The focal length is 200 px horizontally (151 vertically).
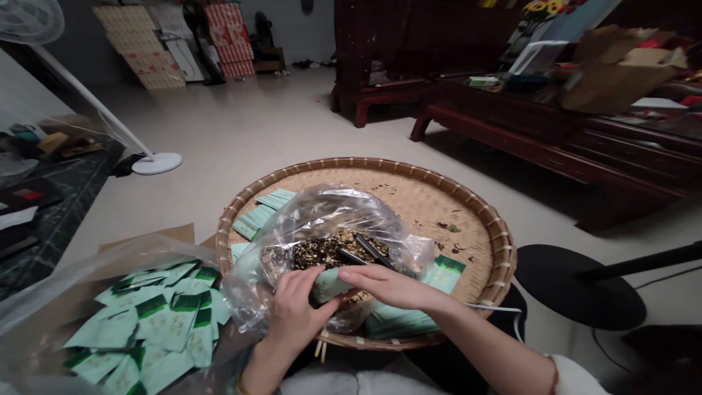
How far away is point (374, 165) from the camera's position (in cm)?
74.6

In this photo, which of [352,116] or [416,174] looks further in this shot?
[352,116]

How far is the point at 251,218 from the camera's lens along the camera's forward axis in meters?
0.51

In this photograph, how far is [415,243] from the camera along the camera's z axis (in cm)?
38.3

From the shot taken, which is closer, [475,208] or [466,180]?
[475,208]

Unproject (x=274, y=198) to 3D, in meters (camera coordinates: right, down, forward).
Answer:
(-0.250, 0.004, 0.624)

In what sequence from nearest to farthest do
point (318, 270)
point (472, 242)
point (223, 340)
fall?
point (318, 270), point (223, 340), point (472, 242)

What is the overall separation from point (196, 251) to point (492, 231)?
0.73 metres

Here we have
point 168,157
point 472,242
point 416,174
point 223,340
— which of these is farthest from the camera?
point 168,157

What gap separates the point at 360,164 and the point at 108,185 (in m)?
1.78

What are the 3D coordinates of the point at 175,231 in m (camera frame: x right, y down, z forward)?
(-0.585, 0.147, 0.578)

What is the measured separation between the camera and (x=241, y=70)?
3.79 metres

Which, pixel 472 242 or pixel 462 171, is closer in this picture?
pixel 472 242

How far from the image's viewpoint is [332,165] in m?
0.76

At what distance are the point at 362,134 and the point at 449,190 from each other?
1520mm

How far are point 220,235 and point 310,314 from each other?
33.5 cm

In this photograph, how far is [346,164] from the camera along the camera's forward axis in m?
0.76

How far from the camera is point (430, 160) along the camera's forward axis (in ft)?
5.27

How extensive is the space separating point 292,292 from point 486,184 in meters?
1.54

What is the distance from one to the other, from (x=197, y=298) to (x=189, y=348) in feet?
0.36

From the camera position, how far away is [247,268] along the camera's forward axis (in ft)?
1.12

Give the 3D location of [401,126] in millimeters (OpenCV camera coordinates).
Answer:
(445, -867, 2041)

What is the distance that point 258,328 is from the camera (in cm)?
26.8
